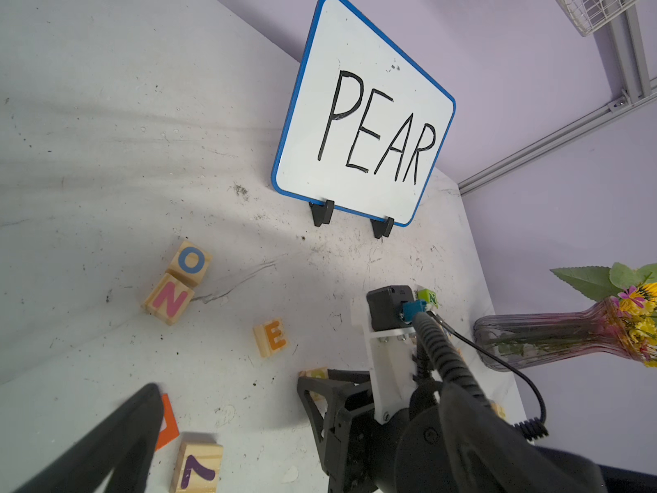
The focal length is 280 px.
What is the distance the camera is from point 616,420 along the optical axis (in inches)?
25.03

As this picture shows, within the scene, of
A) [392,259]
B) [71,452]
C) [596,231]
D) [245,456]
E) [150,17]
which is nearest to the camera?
[71,452]

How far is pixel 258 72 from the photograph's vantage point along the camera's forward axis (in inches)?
16.61

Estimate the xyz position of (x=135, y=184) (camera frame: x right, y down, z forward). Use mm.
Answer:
(-183, -55, 245)

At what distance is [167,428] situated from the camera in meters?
0.192

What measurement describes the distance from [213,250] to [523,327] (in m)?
0.589

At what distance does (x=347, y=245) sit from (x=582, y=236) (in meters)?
0.642

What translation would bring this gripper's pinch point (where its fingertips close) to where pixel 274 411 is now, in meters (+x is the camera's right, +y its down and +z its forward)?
(-0.045, 0.100, 0.171)

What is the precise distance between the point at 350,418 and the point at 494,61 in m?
0.691

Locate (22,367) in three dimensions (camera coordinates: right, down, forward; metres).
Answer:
(-0.198, 0.073, 0.162)

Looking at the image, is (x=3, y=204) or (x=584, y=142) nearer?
(x=3, y=204)

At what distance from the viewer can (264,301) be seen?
0.979ft

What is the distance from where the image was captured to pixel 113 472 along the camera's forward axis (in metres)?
0.070

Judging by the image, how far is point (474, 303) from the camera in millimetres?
675

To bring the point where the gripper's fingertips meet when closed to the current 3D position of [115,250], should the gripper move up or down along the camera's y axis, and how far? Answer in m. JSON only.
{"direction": "up", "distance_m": 0.046}

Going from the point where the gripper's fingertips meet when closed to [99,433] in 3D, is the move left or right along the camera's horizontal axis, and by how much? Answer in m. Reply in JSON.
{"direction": "left", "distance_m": 0.050}

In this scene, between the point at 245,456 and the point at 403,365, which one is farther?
the point at 245,456

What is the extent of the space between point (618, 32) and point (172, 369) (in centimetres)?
89.1

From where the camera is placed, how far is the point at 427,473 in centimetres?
12.5

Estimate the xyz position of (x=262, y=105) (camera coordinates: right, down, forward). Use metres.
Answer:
(-0.100, -0.197, 0.403)

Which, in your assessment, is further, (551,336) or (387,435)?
(551,336)

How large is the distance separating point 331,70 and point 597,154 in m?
0.752

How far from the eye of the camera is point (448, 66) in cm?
58.9

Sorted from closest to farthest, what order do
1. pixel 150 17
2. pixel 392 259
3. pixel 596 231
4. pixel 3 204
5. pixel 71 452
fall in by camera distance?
1. pixel 71 452
2. pixel 3 204
3. pixel 150 17
4. pixel 392 259
5. pixel 596 231

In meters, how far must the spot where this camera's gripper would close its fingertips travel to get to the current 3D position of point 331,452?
0.142

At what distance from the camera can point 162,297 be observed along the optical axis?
0.218 metres

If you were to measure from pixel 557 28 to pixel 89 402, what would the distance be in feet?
2.793
